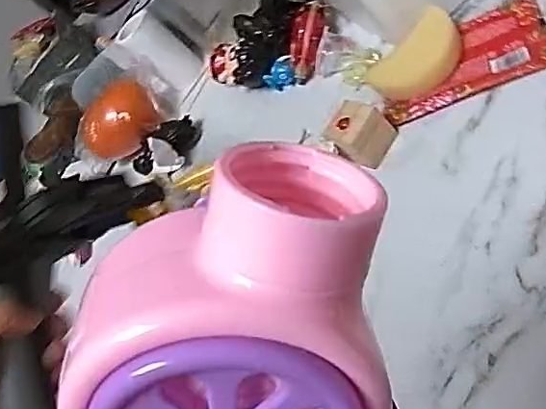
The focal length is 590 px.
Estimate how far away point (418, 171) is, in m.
0.404
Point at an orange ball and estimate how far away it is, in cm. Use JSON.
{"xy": [117, 122], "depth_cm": 67.2}
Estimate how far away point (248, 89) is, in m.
0.618
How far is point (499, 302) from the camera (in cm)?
31.5
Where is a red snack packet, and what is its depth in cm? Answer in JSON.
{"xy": [507, 44], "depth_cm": 39.1}
